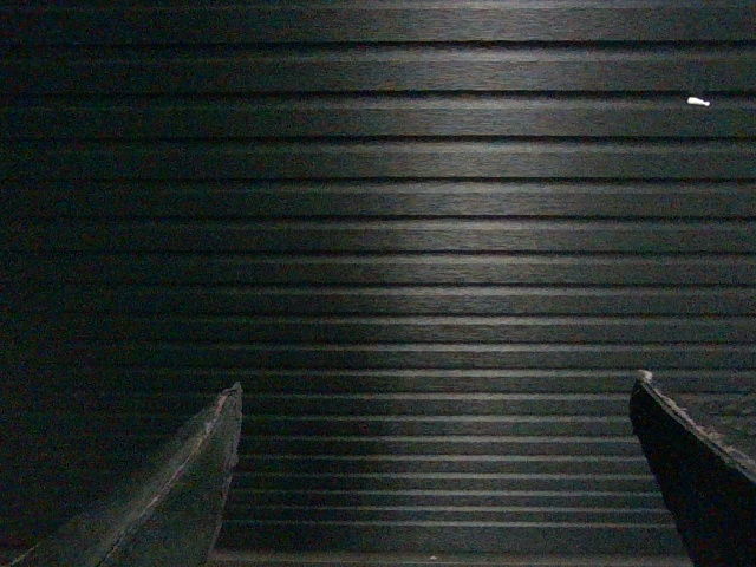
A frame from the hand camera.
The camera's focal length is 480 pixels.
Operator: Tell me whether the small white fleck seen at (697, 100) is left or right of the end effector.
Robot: Right
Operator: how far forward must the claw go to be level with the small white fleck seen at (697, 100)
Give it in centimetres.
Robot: About 18.6cm
